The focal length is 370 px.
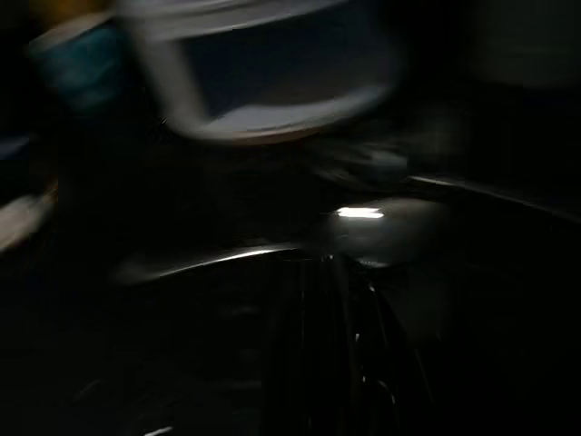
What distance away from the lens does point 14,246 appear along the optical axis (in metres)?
0.274

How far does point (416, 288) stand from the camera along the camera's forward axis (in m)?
0.176

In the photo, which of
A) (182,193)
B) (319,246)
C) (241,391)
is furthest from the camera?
(182,193)

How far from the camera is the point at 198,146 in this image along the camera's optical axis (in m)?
0.330

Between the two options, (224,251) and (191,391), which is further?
(224,251)

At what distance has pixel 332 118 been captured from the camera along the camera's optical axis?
295 millimetres

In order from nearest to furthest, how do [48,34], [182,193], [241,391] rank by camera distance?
[241,391]
[182,193]
[48,34]

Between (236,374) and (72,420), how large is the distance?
80 mm

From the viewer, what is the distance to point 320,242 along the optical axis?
21.6 cm

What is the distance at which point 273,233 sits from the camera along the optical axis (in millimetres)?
230

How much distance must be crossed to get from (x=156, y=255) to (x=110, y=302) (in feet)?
0.125

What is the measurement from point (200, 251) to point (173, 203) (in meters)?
0.062

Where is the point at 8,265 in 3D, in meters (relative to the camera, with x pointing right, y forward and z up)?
(-0.204, 0.262, -0.037)

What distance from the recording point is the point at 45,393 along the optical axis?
0.183m

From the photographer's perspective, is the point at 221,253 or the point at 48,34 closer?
the point at 221,253

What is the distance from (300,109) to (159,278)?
0.173 m

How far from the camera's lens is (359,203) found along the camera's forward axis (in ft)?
0.759

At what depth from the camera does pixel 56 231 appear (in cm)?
28.0

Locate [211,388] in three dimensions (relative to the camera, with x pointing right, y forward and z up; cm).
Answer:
(-3.8, 16.7, -8.0)

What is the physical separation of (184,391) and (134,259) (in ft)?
0.333

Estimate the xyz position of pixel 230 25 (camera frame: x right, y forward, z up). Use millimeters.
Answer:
(-42, 242, 124)

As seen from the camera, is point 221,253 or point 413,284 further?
point 221,253

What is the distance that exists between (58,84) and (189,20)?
0.914 feet
